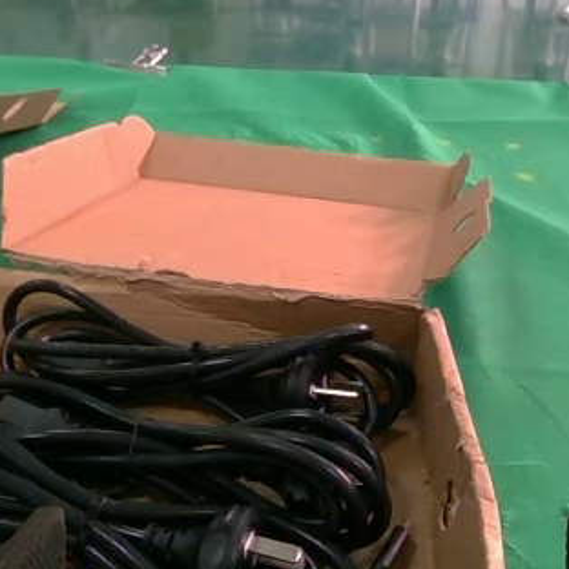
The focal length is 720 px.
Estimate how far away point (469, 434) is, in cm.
25.5
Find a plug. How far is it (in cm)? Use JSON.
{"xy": [214, 553], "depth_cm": 22.9}
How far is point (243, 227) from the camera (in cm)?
45.7
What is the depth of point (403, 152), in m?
0.550
